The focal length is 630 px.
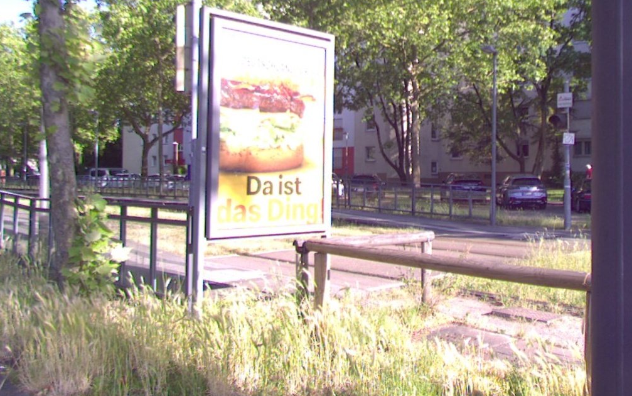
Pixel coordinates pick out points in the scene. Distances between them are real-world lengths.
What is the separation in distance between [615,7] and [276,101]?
4.25 meters

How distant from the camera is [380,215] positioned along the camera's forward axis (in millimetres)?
18743

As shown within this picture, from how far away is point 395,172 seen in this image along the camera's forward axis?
167 feet

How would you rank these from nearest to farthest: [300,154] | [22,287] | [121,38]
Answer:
[300,154] → [22,287] → [121,38]

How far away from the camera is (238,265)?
9.81 m

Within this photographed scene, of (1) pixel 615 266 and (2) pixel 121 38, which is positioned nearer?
(1) pixel 615 266

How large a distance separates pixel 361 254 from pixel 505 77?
25.3 meters

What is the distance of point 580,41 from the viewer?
124 feet

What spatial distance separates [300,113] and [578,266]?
15.4 feet

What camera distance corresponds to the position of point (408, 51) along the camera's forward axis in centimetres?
3193

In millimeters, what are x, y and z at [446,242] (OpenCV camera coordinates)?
(2747, 918, 12971)

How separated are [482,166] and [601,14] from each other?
1942 inches

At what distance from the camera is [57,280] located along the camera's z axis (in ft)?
26.3

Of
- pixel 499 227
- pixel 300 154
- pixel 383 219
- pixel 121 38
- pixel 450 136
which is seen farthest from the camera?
pixel 450 136

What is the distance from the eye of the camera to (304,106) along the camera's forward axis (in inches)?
239

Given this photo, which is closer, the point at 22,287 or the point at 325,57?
the point at 325,57

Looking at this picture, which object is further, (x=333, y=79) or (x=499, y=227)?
(x=499, y=227)

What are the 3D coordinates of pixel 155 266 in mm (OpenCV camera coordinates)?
(-2218, 929, 9423)

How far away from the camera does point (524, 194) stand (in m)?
24.8

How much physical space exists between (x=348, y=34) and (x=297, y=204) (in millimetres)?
21497

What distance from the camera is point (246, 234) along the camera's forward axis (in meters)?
5.73

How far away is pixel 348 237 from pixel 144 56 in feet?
112

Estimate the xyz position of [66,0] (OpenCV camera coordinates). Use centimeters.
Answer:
(-216, -169, 581)
